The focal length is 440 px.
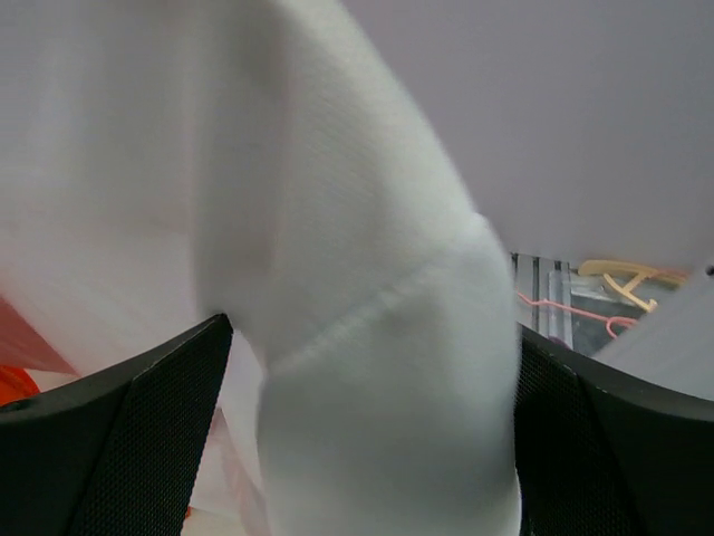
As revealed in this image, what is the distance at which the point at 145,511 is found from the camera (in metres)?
0.095

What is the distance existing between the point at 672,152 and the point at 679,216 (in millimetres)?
97

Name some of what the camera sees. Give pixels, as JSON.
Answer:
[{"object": "white t-shirt", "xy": [368, 279]}]

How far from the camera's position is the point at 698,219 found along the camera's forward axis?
1.676 ft

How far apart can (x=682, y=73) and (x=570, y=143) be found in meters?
0.113

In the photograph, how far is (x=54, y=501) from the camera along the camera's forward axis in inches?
2.67

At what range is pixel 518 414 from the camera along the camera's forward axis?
0.124 metres

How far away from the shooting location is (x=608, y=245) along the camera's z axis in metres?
0.571

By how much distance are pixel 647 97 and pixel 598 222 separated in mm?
169

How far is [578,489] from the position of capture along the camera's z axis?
0.090 metres

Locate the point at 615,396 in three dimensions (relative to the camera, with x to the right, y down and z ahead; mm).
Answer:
(47, 24, 78)

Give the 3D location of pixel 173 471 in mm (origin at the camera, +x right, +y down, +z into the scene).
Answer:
(-46, 51, 108)

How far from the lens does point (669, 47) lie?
15.26 inches

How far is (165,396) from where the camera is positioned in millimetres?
104

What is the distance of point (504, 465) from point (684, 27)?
1.464 ft

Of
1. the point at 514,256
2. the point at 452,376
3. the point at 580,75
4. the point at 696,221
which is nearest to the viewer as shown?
the point at 452,376

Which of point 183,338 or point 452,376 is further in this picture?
point 183,338

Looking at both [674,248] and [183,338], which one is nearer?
[183,338]
